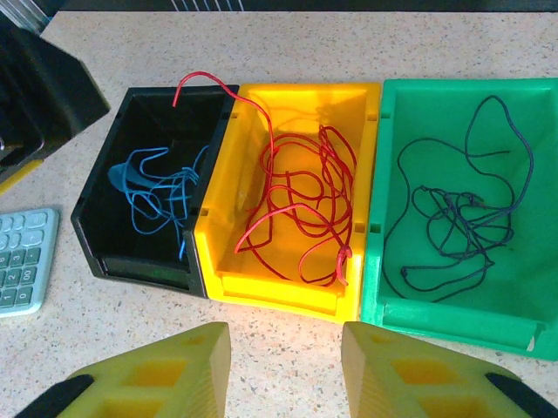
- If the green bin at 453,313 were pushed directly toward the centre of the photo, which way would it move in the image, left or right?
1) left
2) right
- 1
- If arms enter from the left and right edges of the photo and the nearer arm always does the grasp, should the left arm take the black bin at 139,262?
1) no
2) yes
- 2
